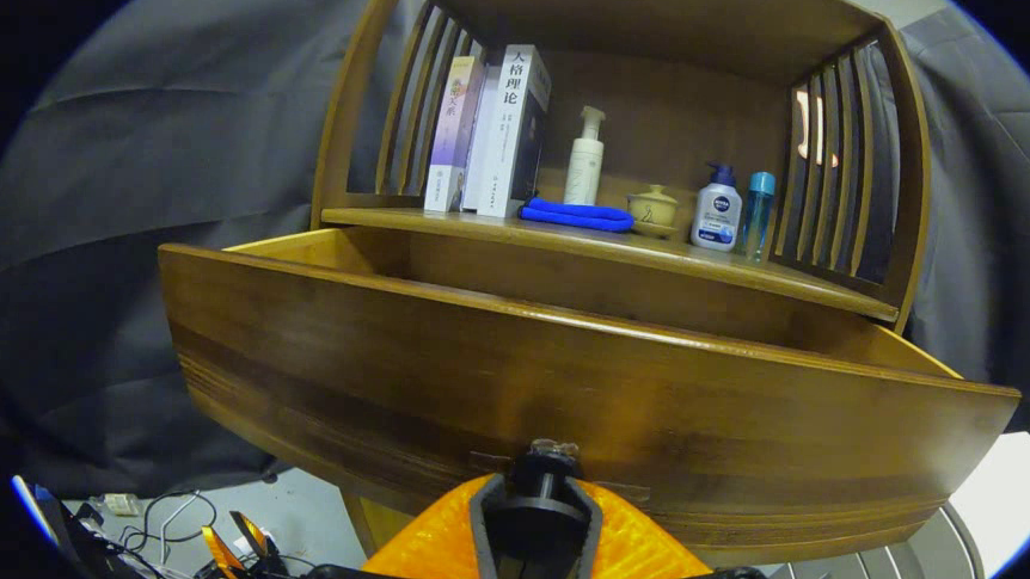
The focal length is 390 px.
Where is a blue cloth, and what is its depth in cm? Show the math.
Position in the image: (577, 215)
Edge pixels: (521, 208), (634, 223)
Span in pixels = √((634 − 521)² + (223 − 208)²) = 114 px
Real span ≈ 13.5 cm
Distance from the camera = focal length × real span / span in pixels = 390 × 13.5 / 114 = 46.2 cm
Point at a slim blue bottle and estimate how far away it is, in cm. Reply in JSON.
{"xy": [758, 209], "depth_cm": 45.8}
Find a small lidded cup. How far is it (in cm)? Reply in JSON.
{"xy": [654, 210], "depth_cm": 48.4}
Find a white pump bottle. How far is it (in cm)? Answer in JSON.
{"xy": [586, 159], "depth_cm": 47.2}
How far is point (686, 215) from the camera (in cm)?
56.0
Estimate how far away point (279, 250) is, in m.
0.24
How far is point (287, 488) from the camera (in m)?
0.78
